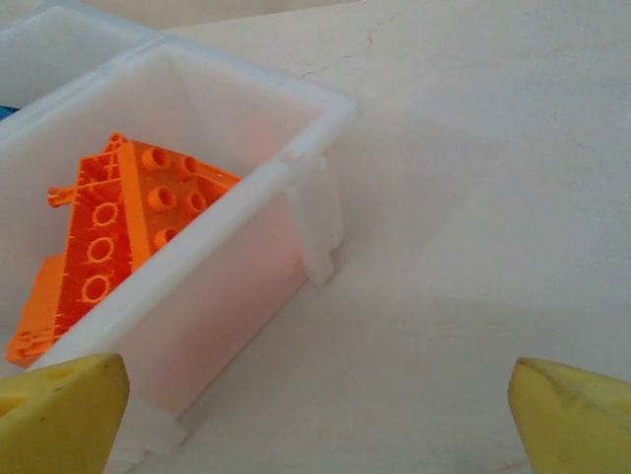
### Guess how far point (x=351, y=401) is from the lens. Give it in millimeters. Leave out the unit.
148

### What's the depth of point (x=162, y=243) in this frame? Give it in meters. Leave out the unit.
0.143

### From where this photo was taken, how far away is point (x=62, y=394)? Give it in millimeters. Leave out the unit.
73

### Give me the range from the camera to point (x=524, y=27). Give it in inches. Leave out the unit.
11.3

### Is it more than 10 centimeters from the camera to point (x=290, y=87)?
Yes

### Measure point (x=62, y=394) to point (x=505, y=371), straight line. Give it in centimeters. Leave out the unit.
14.3

